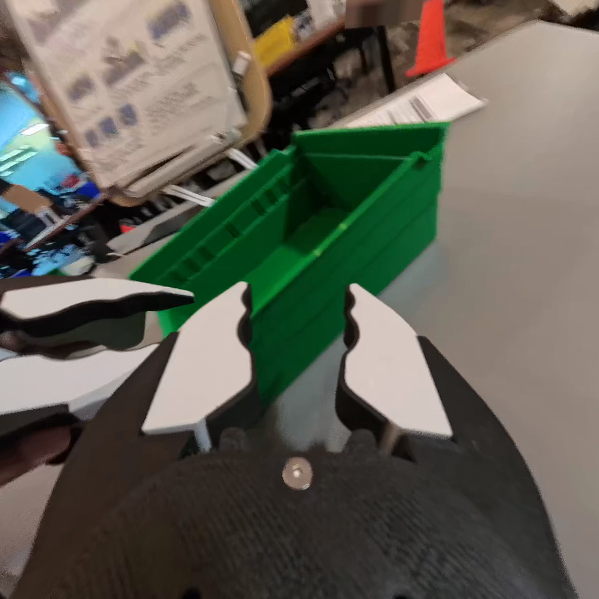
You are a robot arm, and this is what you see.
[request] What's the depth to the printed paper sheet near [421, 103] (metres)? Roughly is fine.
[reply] Roughly 0.44m from the viewpoint.
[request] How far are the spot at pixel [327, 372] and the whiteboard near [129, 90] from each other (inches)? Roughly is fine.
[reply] approx 18in
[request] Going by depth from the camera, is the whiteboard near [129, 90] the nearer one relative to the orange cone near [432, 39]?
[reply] Yes.
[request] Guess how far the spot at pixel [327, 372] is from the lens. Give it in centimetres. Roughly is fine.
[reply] The depth is 22cm.
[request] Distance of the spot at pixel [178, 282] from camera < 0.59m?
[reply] Yes.
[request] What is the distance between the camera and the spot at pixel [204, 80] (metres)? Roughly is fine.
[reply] 0.31m from the camera.
